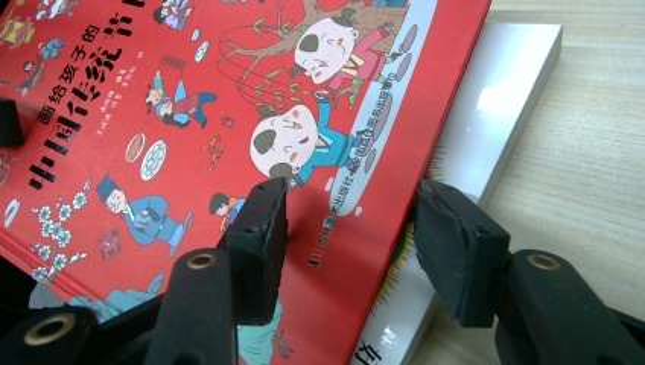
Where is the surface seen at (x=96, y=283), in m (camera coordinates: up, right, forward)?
(-0.036, -0.080, 0.117)

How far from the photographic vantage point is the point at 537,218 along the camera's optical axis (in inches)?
4.22

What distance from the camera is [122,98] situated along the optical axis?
0.464ft

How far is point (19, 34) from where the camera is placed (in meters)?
0.179

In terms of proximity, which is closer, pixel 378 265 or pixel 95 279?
pixel 378 265

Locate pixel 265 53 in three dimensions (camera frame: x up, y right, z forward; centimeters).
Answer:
(4.6, -2.0, 11.9)

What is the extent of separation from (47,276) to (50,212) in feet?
0.088

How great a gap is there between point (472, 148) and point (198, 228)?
94 millimetres

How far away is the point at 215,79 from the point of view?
0.125 metres

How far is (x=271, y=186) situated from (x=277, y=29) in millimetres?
64

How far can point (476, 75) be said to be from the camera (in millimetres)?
102

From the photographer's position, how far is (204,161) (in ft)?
0.376

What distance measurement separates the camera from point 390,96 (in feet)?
0.318

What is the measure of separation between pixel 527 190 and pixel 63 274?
0.172m

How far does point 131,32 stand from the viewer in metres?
0.152

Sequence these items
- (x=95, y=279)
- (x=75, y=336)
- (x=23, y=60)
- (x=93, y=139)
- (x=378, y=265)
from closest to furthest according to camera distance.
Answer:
(x=75, y=336), (x=378, y=265), (x=95, y=279), (x=93, y=139), (x=23, y=60)

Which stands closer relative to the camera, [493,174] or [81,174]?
[493,174]

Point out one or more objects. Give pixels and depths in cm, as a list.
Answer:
- white book [493,98]: 11.0 cm
